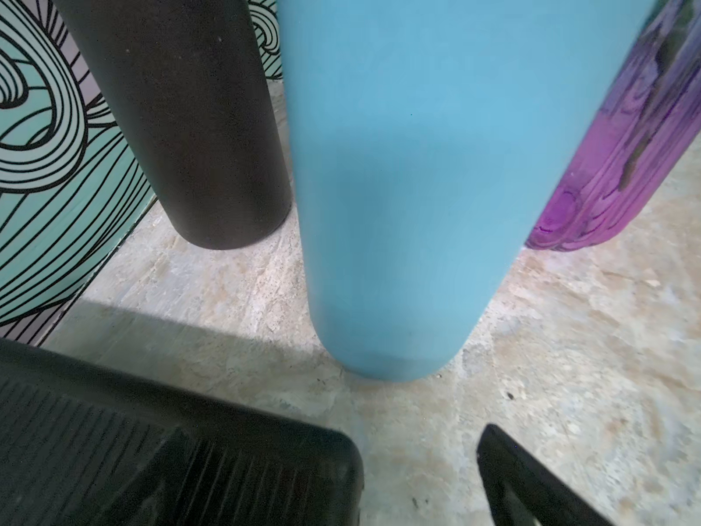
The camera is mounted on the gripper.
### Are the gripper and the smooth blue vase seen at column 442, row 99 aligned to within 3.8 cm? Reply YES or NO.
NO

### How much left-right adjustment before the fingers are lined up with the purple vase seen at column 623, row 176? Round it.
Right 17 cm

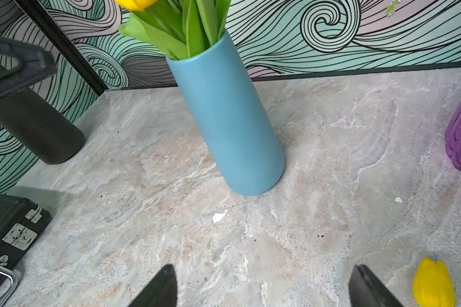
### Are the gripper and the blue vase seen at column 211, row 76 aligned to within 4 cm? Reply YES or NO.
NO

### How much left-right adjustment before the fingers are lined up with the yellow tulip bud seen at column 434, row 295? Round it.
Right 16 cm

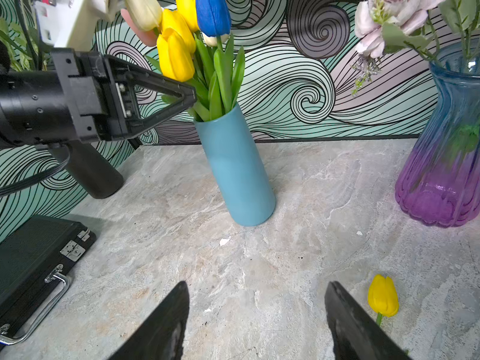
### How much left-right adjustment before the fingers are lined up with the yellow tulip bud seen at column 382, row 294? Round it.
Right 16 cm

